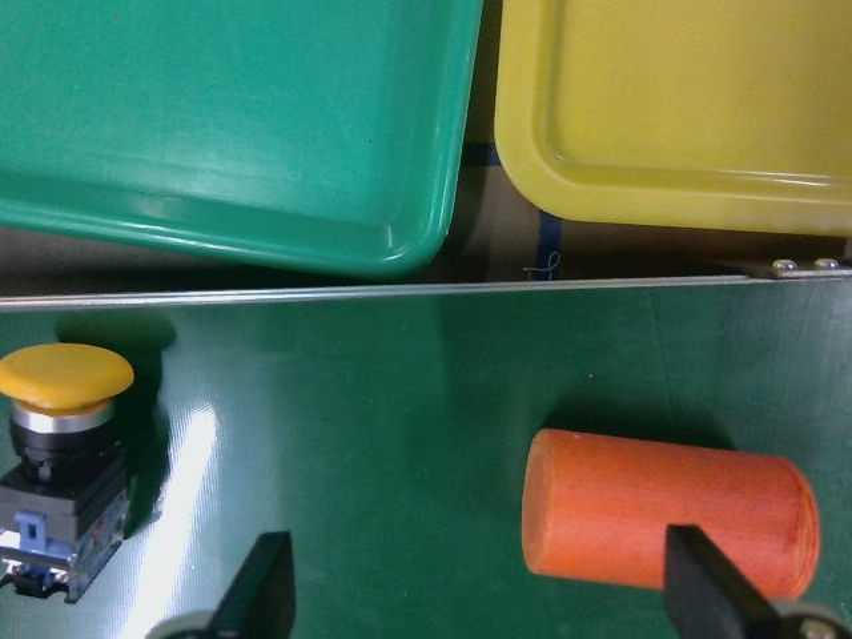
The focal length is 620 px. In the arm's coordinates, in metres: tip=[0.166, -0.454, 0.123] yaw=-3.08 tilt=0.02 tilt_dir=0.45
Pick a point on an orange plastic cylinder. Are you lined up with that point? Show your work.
Orange plastic cylinder: at (605, 495)
Spot straight below the gripper: (465, 465)
Offset right in the image: about 0.043 m
Offset up in the image: about -0.003 m
Image right, in the arm's axes = (cos(yaw), sin(yaw)) = (cos(-3.08), sin(-3.08)) = (-0.998, -0.062)
Image up, in the arm's axes = (-sin(yaw), cos(yaw)) = (0.062, -0.998)
Move = offset right * image right + offset up * image up = 0.043 * (-0.998, -0.062) + (-0.003) * (0.062, -0.998) = (-0.043, 0.000) m
Target = tip + move = (0.166, -0.454) + (-0.043, 0.000) = (0.123, -0.454) m
Distance to move = sqrt((-0.043)^2 + 0.000^2) = 0.043 m
Lined up (within 0.02 m)? 0.043 >= 0.02, so no
